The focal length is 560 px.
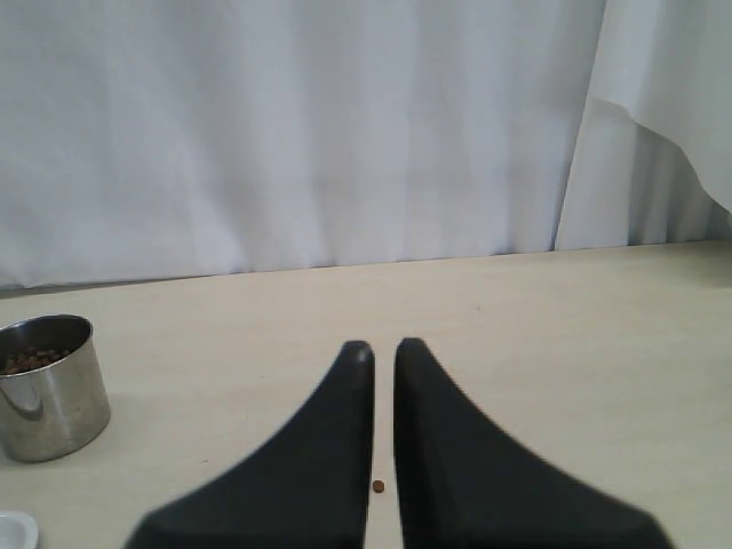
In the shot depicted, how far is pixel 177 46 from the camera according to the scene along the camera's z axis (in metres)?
0.584

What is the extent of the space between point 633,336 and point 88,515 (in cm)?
47.3

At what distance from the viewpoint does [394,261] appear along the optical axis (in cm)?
71.2

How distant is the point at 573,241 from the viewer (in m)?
0.727

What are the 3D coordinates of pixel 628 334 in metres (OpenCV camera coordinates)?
(0.252, 0.078, 0.543)

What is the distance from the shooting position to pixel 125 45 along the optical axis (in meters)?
0.580

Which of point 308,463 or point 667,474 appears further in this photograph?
point 667,474

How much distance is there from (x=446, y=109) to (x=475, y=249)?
0.185 m

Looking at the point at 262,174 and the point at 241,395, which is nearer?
the point at 241,395

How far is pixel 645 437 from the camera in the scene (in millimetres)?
413

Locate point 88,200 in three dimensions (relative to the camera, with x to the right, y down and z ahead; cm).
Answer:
(-31.3, -5.9, 64.3)

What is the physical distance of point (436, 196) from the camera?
2.232 ft

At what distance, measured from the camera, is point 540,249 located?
0.728 meters

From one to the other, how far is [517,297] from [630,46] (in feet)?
0.969

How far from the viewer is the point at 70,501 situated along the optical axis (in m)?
0.376

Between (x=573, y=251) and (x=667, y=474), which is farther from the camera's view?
(x=573, y=251)

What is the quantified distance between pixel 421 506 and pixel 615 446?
1.285 feet

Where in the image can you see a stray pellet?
(376, 487)
